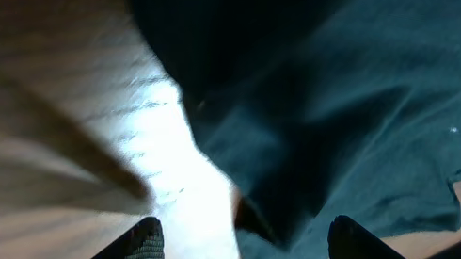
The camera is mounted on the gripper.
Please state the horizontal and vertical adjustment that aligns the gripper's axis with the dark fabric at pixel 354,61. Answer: 1.3 inches to the right, 1.9 inches up
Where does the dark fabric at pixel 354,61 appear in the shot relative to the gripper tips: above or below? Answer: above
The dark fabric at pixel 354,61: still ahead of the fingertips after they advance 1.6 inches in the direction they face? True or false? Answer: false
